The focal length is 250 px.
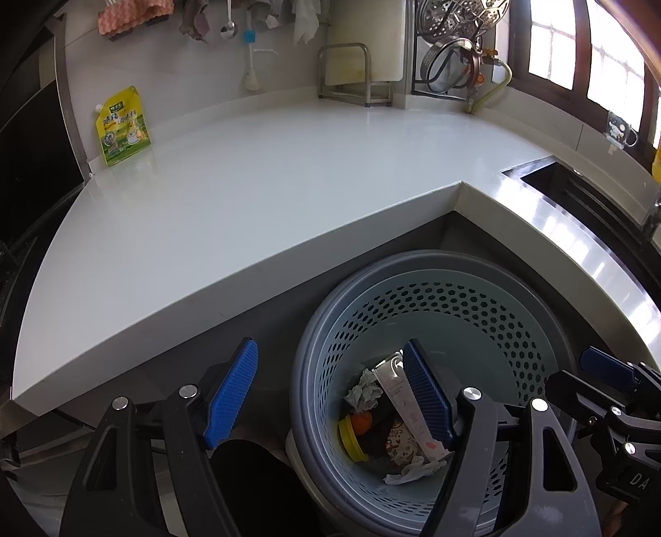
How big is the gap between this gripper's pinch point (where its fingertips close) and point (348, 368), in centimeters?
18.9

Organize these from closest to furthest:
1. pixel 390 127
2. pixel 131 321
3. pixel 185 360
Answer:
pixel 131 321 → pixel 185 360 → pixel 390 127

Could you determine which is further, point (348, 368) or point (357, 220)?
point (348, 368)

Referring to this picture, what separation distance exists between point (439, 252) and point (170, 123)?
64.9cm

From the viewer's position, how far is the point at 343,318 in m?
0.225

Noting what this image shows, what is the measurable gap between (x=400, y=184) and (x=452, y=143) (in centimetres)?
20.4

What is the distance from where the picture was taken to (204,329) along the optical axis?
5.93 inches

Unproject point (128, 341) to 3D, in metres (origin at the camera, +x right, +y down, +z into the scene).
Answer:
(-0.125, 0.041, 0.116)

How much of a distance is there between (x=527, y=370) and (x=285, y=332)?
0.895 ft

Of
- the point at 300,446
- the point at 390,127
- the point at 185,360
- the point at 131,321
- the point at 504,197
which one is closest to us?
the point at 131,321

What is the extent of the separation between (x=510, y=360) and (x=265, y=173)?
351 mm

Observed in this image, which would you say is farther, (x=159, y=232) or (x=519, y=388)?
(x=519, y=388)

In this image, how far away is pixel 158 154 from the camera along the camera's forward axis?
0.353m

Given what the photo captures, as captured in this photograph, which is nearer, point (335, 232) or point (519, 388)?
point (335, 232)

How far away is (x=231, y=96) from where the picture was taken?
1.623 feet

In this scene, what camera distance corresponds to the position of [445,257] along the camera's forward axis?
239 millimetres

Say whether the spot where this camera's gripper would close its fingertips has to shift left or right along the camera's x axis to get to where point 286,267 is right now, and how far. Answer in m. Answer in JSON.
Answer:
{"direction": "left", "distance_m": 0.029}

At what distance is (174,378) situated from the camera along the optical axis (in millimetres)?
165

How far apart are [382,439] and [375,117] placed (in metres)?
0.555

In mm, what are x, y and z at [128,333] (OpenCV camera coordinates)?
(-122, 34, 114)

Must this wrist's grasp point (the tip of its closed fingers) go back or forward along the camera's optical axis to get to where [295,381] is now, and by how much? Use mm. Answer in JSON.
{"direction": "forward", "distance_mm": 34}

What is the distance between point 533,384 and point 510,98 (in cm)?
77.0

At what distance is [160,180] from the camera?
0.252 meters

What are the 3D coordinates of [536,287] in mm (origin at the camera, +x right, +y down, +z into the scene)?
(212, 12, 197)

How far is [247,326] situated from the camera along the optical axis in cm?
18.9

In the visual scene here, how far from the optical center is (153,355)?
134 mm

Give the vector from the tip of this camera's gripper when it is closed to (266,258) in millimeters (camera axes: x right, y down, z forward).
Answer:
(-38, -45, 17)
